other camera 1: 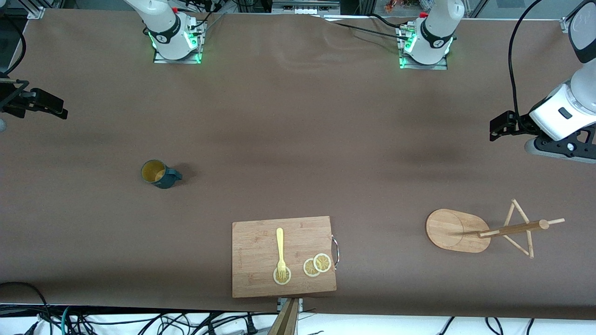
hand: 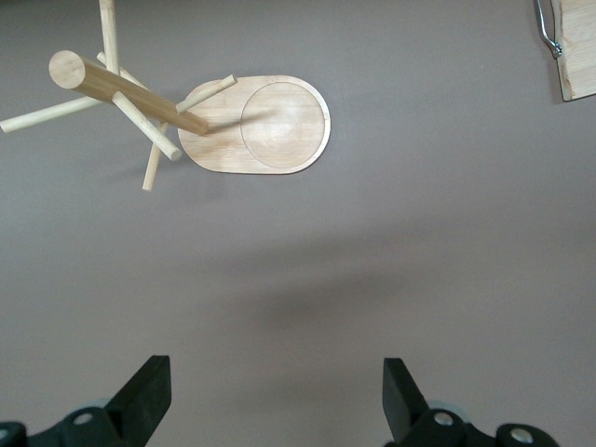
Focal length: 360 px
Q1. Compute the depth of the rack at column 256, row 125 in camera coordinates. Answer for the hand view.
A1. 510 millimetres

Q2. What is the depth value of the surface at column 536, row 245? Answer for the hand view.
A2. 529 millimetres

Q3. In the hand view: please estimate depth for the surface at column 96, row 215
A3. 546 millimetres

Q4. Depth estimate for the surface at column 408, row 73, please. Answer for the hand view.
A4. 500 millimetres

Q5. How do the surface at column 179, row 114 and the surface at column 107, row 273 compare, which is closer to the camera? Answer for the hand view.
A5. the surface at column 179, row 114

